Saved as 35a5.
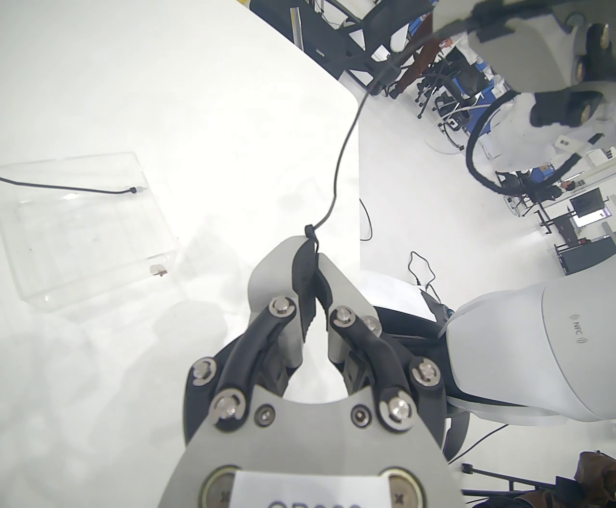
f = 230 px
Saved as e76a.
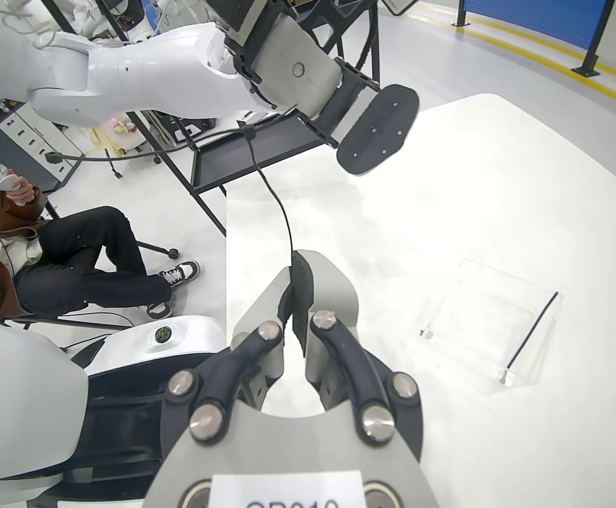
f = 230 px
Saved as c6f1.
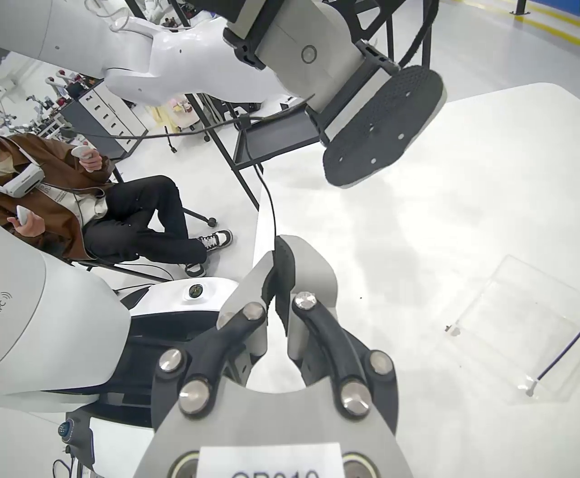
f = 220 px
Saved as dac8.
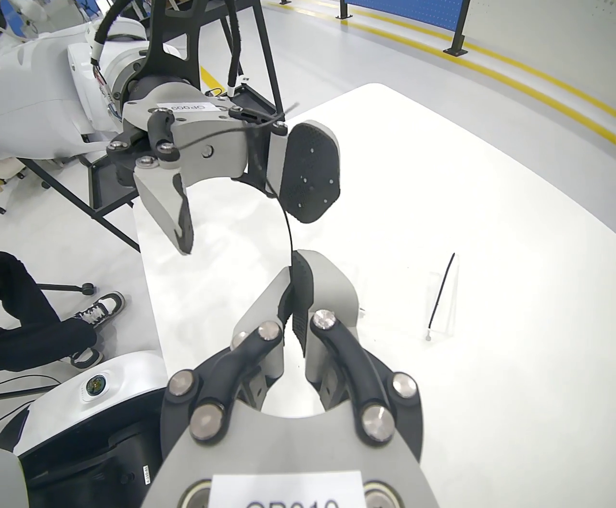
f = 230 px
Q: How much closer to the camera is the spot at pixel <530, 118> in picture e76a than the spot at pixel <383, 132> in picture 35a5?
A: 173.9cm
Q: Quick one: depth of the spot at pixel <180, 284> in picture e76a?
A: 102.5cm
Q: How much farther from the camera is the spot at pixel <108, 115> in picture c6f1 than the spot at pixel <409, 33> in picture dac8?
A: 50.1cm
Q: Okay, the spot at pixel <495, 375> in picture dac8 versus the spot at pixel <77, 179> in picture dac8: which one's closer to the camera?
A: The spot at pixel <495, 375> in picture dac8
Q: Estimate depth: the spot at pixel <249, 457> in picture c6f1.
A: 4.6cm
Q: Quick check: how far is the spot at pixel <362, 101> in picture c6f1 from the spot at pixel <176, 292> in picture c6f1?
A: 68.2cm
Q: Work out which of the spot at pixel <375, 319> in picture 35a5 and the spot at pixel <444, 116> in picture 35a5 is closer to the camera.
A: The spot at pixel <375, 319> in picture 35a5
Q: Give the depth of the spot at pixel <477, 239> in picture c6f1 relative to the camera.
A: 25.4cm
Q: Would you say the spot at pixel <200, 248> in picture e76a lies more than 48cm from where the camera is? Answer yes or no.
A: Yes
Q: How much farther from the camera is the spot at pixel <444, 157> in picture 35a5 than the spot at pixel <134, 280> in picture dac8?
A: 179.9cm
